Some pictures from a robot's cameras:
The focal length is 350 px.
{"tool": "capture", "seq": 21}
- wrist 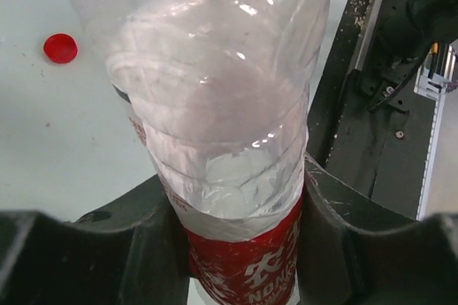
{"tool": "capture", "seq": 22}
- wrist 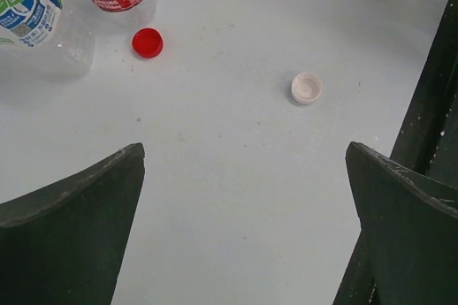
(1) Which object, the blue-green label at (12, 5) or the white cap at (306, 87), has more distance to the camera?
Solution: the white cap
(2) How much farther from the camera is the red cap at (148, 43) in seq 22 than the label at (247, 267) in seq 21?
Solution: 280 mm
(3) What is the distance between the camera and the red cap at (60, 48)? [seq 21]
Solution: ~372 mm
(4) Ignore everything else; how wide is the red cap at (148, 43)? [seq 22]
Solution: ~34 mm
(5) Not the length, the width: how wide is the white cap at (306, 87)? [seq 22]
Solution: ~32 mm
